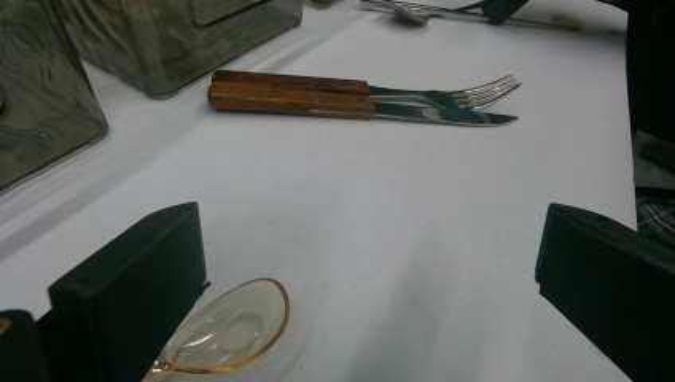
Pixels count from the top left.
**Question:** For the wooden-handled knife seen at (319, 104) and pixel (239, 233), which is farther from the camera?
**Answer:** wooden-handled knife seen at (319, 104)

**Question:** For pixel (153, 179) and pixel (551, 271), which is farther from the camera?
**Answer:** pixel (153, 179)

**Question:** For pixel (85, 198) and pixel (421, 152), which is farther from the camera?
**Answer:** pixel (421, 152)

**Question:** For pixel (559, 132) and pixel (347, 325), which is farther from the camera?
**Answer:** pixel (559, 132)

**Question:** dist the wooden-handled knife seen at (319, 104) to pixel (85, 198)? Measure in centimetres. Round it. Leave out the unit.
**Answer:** 13

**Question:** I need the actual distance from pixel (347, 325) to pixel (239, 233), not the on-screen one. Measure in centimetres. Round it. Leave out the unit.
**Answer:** 6

